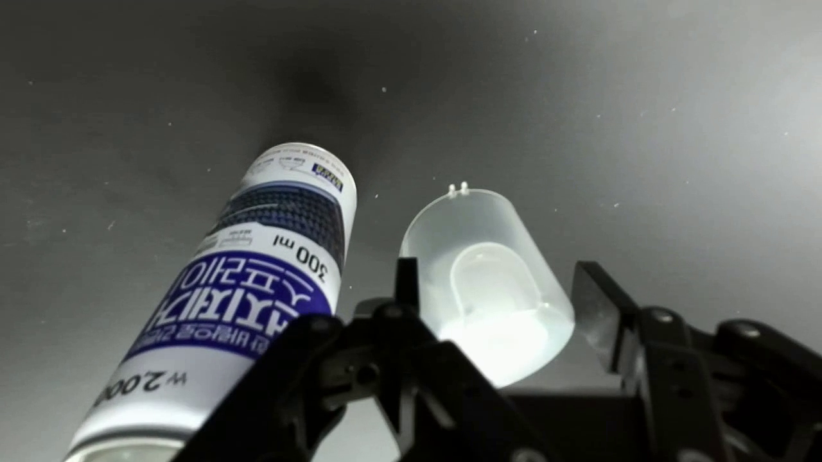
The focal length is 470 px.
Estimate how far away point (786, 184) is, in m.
0.263
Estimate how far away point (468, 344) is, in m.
0.169
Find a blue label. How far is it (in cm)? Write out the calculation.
Pixel: (241, 292)
Edge pixels: (159, 305), (329, 304)
Size in the image = sqrt((329 - 159)**2 + (305 - 304)**2) = 170 px
Actual size ~ 5.2 cm
Depth = focal length * actual size / size in the image = 470 * 5.2 / 170 = 14.4 cm
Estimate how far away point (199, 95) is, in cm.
23.5
